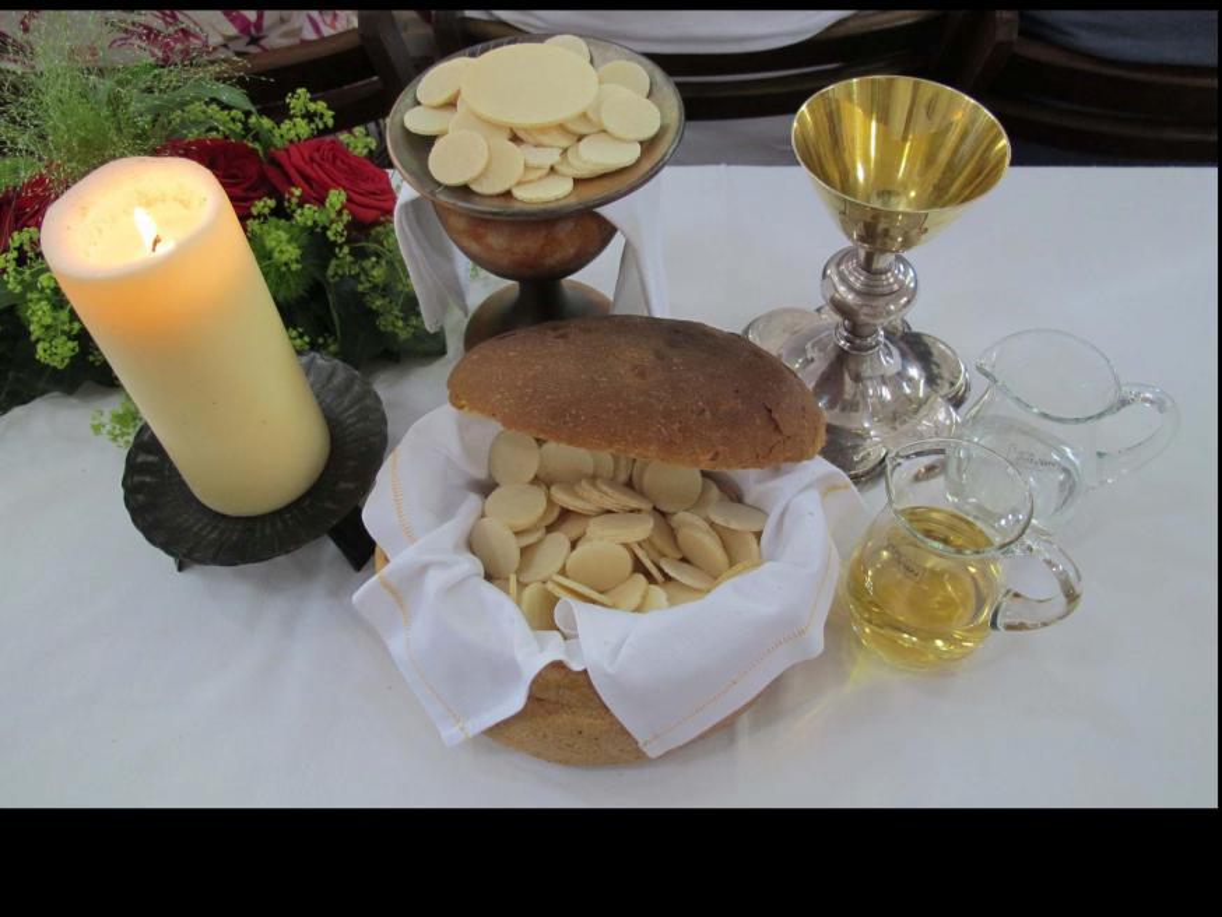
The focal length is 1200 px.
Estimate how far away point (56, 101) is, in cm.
64.4
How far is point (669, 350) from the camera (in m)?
0.61
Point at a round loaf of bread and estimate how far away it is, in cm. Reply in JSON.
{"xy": [645, 393], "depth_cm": 58.5}
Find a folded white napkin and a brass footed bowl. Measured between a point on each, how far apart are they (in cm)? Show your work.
Folded white napkin: pixel (606, 645), depth ≈ 54.4 cm
Brass footed bowl: pixel (534, 225), depth ≈ 64.4 cm
Gap in the image plane ≈ 21.4 cm
Depth gap = 64.4 − 54.4 = 10.0 cm
Straight-line distance = √(gap in the image plane² + depth gap²) = √(21.4² + 10.0²) = 23.6 cm
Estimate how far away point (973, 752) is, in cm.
60.0
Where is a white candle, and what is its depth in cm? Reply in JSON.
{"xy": [190, 329], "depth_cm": 54.3}
